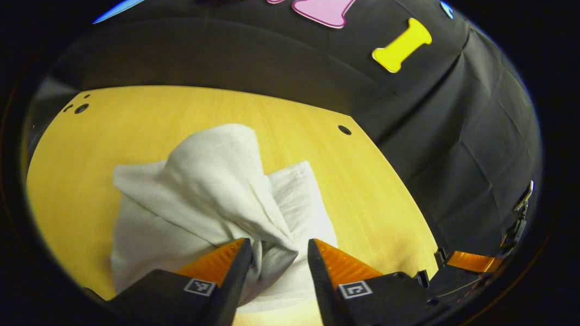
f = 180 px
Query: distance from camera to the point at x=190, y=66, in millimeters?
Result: 334 millimeters
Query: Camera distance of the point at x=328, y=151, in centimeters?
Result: 46.7 centimeters
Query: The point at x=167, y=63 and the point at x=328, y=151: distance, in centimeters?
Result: 52.8 centimeters
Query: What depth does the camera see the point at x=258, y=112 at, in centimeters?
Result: 45.2 centimeters
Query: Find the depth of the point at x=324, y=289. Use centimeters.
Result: 6.9 centimeters
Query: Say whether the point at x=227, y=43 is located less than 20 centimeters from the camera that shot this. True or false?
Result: false
